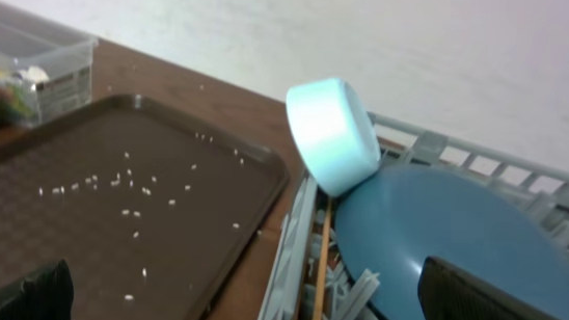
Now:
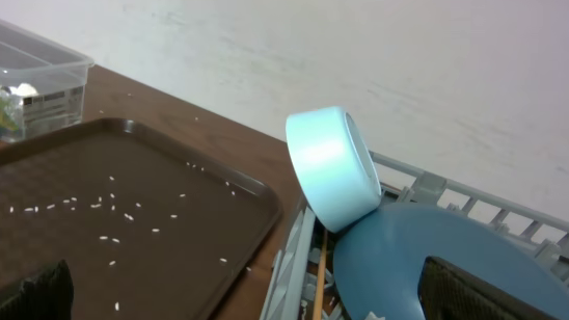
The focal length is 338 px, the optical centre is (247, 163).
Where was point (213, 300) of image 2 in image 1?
[228, 262]
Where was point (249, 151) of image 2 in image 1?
[255, 117]
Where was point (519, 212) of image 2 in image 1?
[518, 165]
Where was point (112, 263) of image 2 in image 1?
[136, 234]
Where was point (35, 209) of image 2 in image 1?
[62, 189]
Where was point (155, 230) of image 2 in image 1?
[171, 201]
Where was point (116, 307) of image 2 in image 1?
[144, 272]
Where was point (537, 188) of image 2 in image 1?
[540, 139]
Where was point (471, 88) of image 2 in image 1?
[477, 41]
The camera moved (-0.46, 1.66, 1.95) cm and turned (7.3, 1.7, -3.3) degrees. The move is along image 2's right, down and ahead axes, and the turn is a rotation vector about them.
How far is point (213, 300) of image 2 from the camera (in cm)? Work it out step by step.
In image 1: (228, 262)
Lens distortion: small
Corrected for the turn = (228, 262) rotated by (-7.3, -1.7, 3.3) degrees = (210, 309)
Disparity in y = 309 - 300 = 9 px, too small to triangulate
Estimated depth ≈ 29.1 cm
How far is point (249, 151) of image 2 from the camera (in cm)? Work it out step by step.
In image 1: (255, 117)
Lens distortion: small
Corrected for the turn = (255, 117) rotated by (-7.3, -1.7, 3.3) degrees = (246, 161)
Disparity in y = 161 - 151 = 10 px
Pixels from centre = 161 - 163 = -2 px
Depth = (focal length * move down - pixels from centre * move ahead) / disparity = (338 * 1.66 - (-2) * 1.95) / 10 = (561.08 - (-3.9)) / 10 = 564.98 / 10 = 56.5 cm
